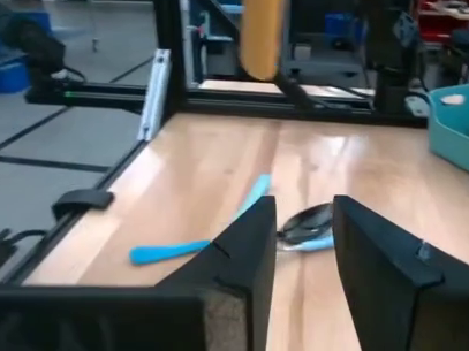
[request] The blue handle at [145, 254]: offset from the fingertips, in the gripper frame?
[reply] Go 4.7 inches to the left, 5.9 inches down and 7.0 inches forward.
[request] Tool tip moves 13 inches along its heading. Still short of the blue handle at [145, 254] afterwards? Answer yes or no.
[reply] no
